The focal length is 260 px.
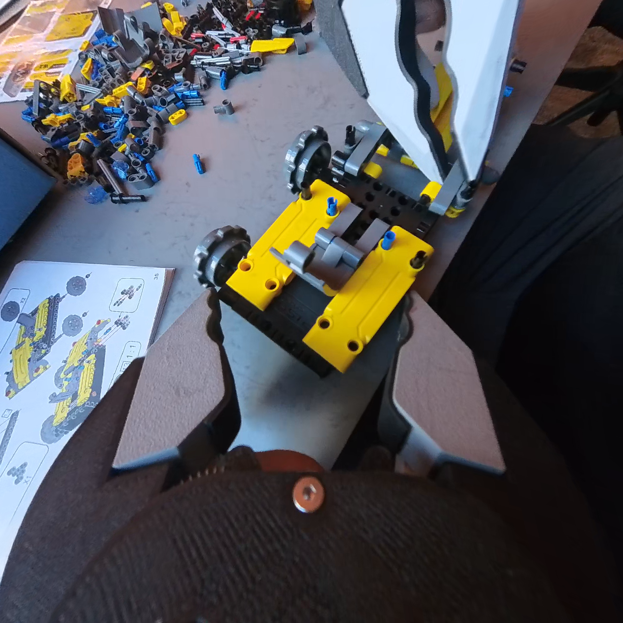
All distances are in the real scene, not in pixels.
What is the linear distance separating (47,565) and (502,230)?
0.33 m

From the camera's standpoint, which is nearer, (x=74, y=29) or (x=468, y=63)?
(x=468, y=63)

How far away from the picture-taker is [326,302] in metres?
0.12

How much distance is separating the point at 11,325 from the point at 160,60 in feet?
0.87

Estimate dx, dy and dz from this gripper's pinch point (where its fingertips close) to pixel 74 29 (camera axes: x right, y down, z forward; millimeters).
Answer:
(-271, -308, 147)

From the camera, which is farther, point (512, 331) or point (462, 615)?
point (512, 331)

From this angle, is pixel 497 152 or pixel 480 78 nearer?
pixel 480 78

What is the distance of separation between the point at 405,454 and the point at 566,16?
348mm

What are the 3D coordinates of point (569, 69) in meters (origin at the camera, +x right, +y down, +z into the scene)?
(0.837, -0.785, 0.849)

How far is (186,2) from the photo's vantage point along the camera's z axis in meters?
0.28

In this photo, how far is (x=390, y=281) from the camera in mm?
120

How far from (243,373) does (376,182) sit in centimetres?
13.0

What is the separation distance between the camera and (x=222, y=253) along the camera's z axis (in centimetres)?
13.2

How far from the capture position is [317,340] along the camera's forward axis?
0.12 metres

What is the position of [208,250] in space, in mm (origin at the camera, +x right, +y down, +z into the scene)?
(-52, -31, 132)

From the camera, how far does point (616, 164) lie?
24.6 cm

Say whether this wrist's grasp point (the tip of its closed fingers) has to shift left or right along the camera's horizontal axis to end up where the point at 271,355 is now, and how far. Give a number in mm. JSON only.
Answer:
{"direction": "left", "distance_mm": 22}

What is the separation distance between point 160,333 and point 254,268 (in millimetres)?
84

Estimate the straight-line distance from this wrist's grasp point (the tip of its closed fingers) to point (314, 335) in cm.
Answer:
4.5

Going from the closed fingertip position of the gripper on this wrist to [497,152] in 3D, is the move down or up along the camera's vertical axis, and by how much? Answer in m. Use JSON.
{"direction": "up", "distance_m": 0.090}

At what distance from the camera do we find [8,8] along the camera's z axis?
34.0cm

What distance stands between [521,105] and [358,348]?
8.48 inches

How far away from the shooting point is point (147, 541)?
4.4 centimetres

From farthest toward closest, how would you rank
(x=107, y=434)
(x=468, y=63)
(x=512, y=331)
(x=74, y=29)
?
(x=74, y=29)
(x=512, y=331)
(x=468, y=63)
(x=107, y=434)

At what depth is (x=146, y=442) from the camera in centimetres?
6.2

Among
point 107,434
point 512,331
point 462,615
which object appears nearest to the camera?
point 462,615

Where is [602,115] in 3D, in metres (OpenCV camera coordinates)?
(0.940, -0.633, 0.845)
